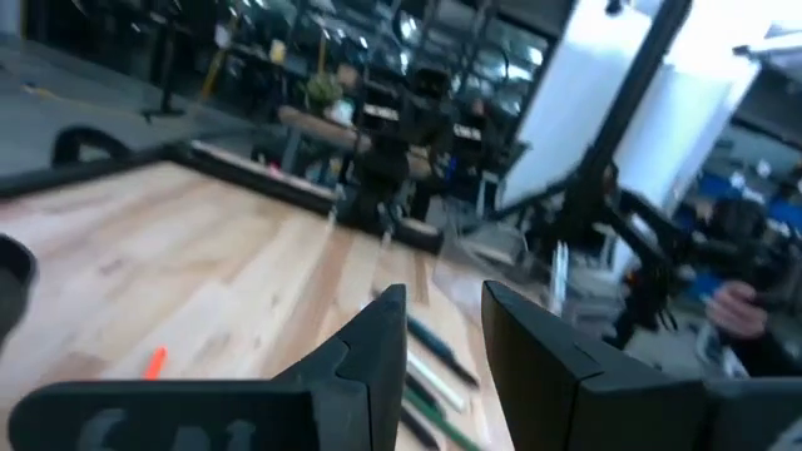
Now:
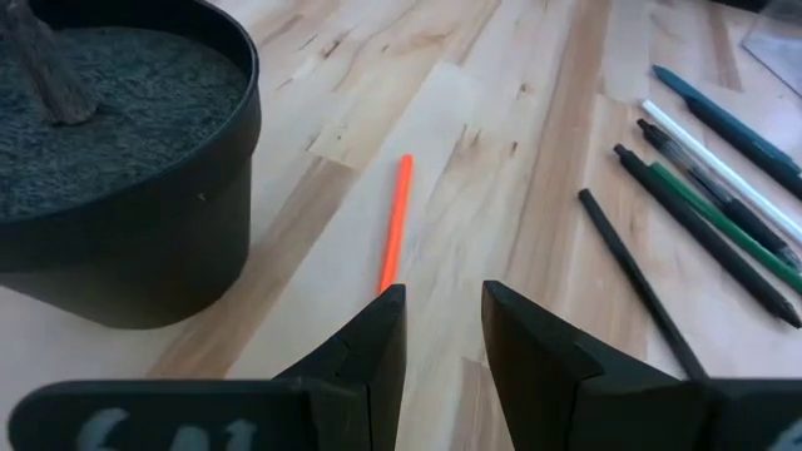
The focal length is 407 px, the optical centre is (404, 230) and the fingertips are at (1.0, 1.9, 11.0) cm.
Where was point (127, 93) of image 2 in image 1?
out of view
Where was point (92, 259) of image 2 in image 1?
out of view
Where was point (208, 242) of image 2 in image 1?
out of view
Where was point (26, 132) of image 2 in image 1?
out of view
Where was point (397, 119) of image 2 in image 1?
[161, 321]
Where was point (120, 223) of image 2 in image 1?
out of view
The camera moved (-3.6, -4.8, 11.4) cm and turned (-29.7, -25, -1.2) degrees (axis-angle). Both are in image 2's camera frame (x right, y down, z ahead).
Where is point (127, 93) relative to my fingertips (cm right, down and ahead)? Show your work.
Same point in image 1: out of view, so can't triangulate
Estimated depth ≈ 14.1 cm
Right of the camera = (x − centre x) × depth / focal length = (127 − 404) × 14.1 / 407 = -9.6 cm
Down from the camera = (y − centre y) × depth / focal length = (93 − 230) × 14.1 / 407 = -4.7 cm
Offset = (right, down, depth) − fingertips = (-9.6, -4.7, 14.1) − (1.0, 1.9, 11.0) = (-10.6, -6.6, 3.1) cm
Between the fingers? no
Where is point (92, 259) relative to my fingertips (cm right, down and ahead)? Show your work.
Same point in image 1: out of view, so can't triangulate
Estimated depth ≈ 11.4 cm
Right of the camera ≈ -8.9 cm
Down from the camera ≈ 0.8 cm
Offset = (right, down, depth) − fingertips = (-8.9, 0.8, 11.4) − (1.0, 1.9, 11.0) = (-9.9, -1.1, 0.4) cm
Between the fingers? no
